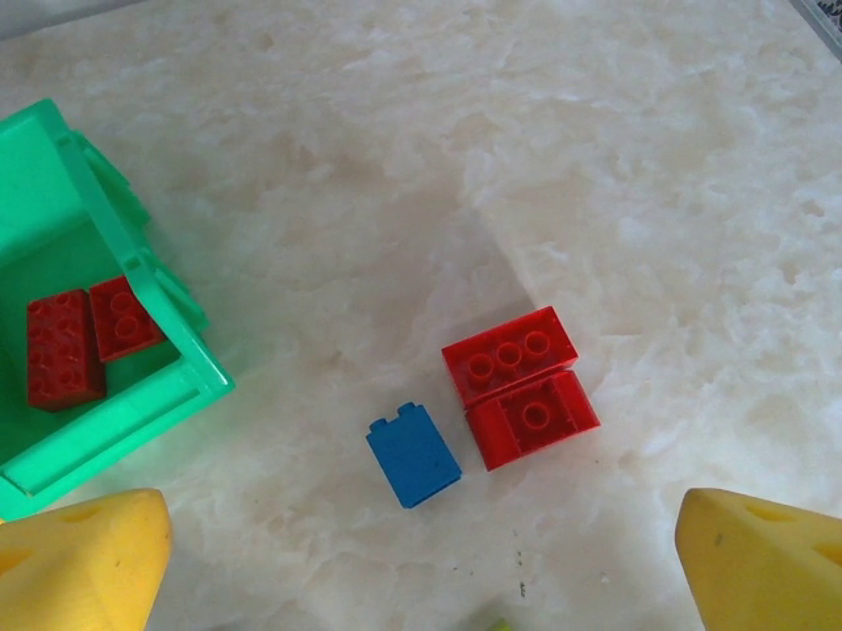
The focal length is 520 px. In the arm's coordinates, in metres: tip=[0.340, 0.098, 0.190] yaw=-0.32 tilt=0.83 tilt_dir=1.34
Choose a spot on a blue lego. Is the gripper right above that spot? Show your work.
Blue lego: at (416, 460)
Going straight down, the gripper lands at: (455, 522)
Offset right in the picture ~ -0.017 m
Offset up in the picture ~ 0.027 m
Picture right, in the arm's axes = (cos(yaw), sin(yaw)) = (cos(-0.32), sin(-0.32)) = (0.949, -0.315)
Picture up, in the arm's axes = (-sin(yaw), cos(yaw)) = (0.315, 0.949)
Move = offset right * picture right + offset up * picture up = -0.017 * (0.949, -0.315) + 0.027 * (0.315, 0.949) = (-0.008, 0.031) m
New position = tip + move = (0.340, 0.098) + (-0.008, 0.031) = (0.332, 0.129) m
Distance to move = sqrt((-0.008)**2 + 0.031**2) = 0.032 m
Lined up (within 0.02 m)? 0.032 >= 0.02, so no
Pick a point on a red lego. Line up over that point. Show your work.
Red lego: at (66, 368)
Going straight down, the gripper lands at: (455, 522)
Offset right in the picture ~ -0.207 m
Offset up in the picture ~ 0.078 m
Picture right, in the arm's axes = (cos(yaw), sin(yaw)) = (cos(-0.32), sin(-0.32)) = (0.949, -0.315)
Picture up, in the arm's axes = (-sin(yaw), cos(yaw)) = (0.315, 0.949)
Move = offset right * picture right + offset up * picture up = -0.207 * (0.949, -0.315) + 0.078 * (0.315, 0.949) = (-0.172, 0.139) m
New position = tip + move = (0.340, 0.098) + (-0.172, 0.139) = (0.168, 0.237) m
Distance to move = sqrt((-0.172)**2 + 0.139**2) = 0.221 m
Lined up already (within 0.02 m)? 0.221 >= 0.02, so no
